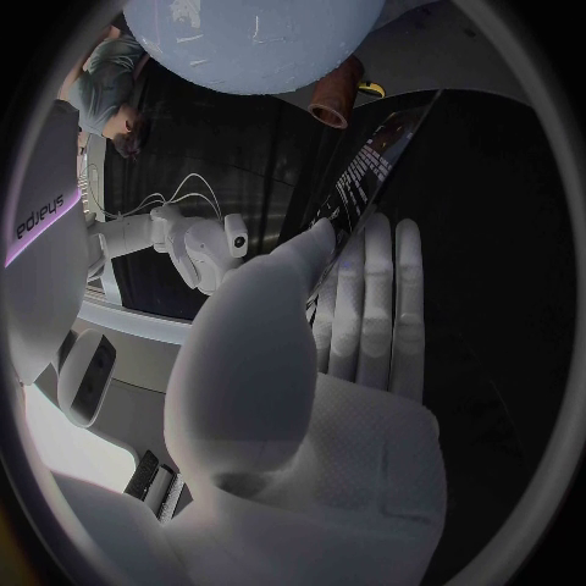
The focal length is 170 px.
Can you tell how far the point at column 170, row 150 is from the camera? 725 millimeters
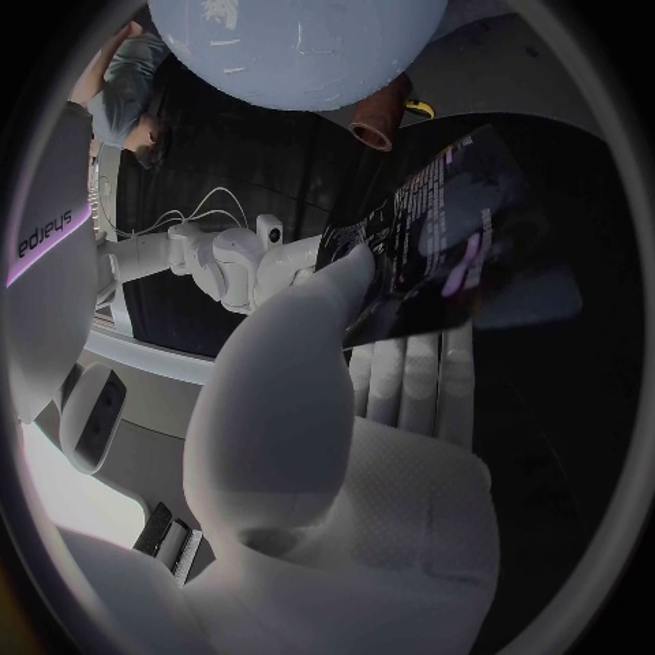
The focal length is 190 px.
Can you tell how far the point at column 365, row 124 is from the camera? 224 millimeters
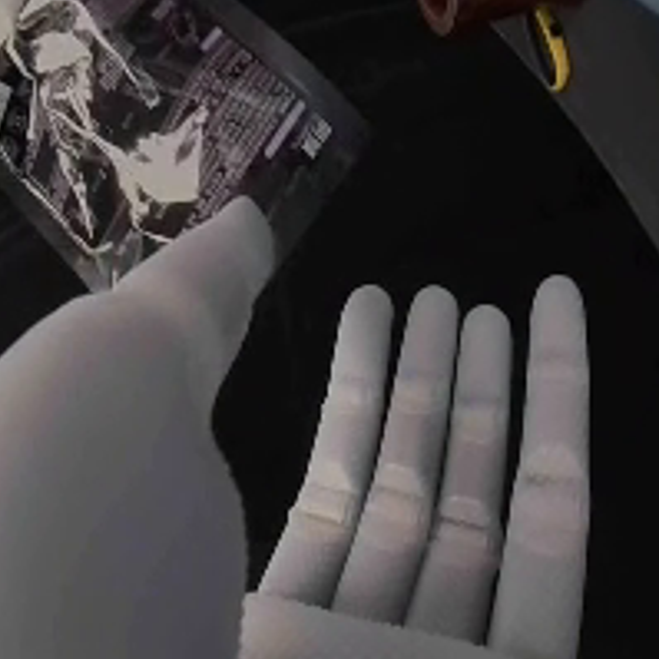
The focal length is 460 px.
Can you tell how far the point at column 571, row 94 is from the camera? 337 millimeters
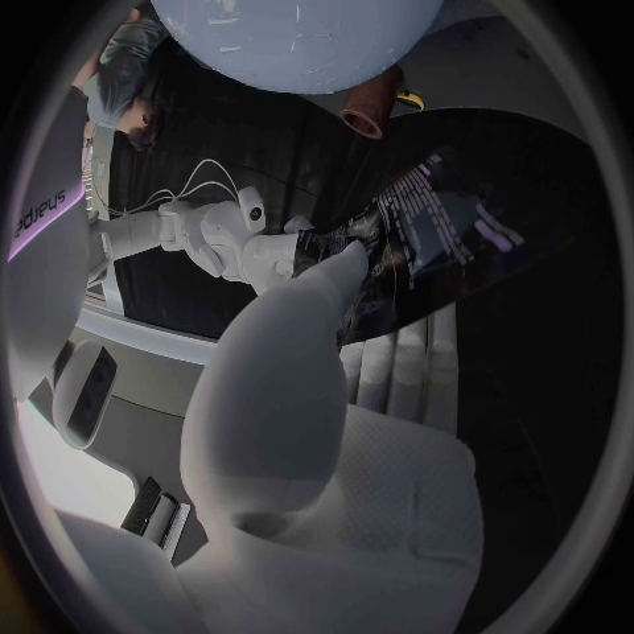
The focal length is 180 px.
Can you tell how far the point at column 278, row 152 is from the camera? 860 millimeters
